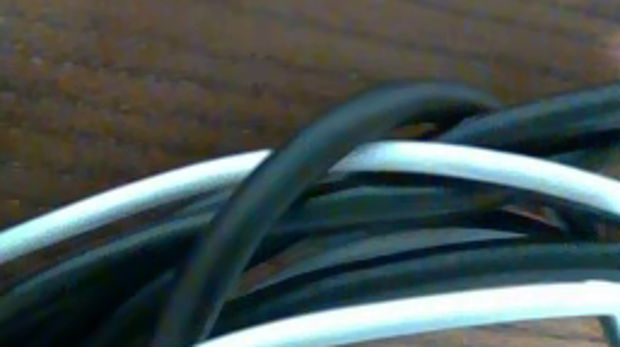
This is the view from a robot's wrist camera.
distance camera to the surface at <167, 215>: 0.08 m
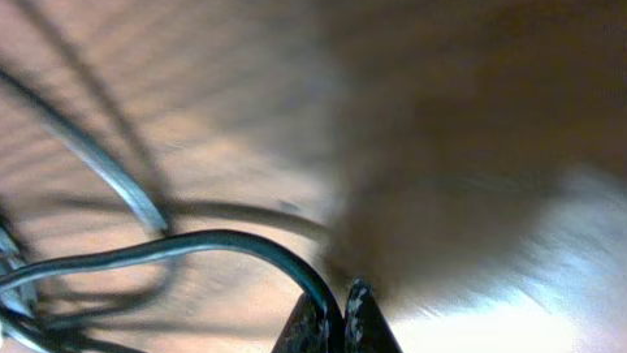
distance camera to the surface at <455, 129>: 0.06 m
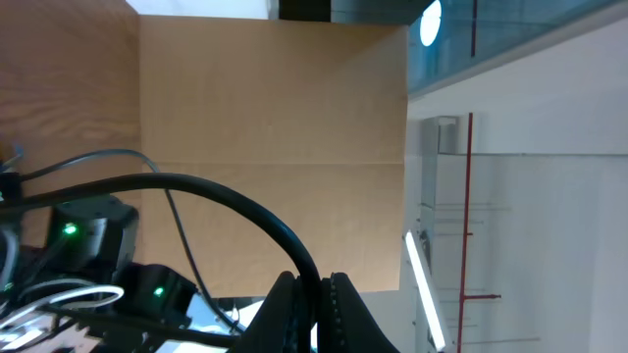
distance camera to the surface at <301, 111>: 0.95 m
